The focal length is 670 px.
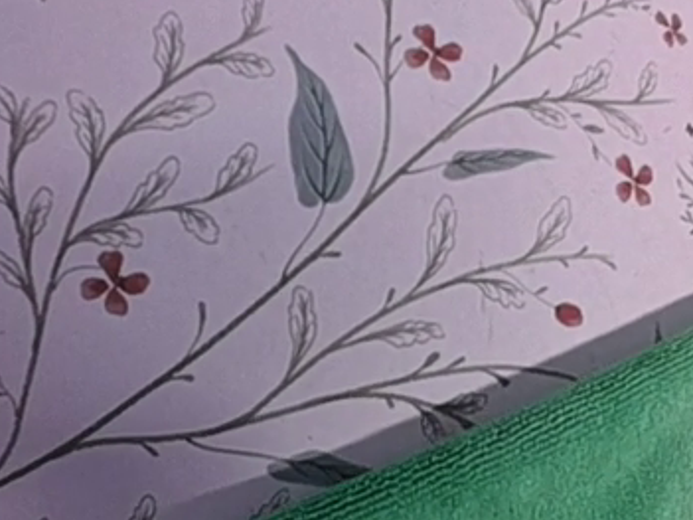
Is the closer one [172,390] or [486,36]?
[172,390]

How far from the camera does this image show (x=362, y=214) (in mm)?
140

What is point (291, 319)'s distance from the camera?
13.3cm

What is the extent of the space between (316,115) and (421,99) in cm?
2.5

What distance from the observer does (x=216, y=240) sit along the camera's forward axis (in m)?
0.13

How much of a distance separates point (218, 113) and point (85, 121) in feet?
0.09

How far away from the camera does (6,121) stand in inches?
4.76

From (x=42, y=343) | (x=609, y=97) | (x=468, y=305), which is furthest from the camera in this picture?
(x=609, y=97)

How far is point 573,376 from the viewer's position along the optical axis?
0.496 feet

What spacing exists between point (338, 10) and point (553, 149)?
61 millimetres

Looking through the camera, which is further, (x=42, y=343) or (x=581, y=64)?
(x=581, y=64)

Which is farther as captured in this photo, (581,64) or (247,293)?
(581,64)

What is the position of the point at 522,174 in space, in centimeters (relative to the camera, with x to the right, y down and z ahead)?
(4.1, -2.0, 15.3)

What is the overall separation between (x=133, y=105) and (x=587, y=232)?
10.8 centimetres

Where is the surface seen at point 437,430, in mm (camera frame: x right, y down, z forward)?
(19, 36, 139)

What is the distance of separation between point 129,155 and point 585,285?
0.352ft

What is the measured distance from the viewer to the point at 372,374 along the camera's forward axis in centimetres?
13.7

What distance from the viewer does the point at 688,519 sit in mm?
151

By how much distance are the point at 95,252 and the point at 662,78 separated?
0.15 m

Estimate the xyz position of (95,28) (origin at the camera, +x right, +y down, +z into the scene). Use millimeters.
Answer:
(-52, -49, 128)

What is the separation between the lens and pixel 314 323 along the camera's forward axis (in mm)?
134

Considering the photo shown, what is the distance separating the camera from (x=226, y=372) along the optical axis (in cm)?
12.8

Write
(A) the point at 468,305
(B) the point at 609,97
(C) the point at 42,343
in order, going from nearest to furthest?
(C) the point at 42,343 < (A) the point at 468,305 < (B) the point at 609,97
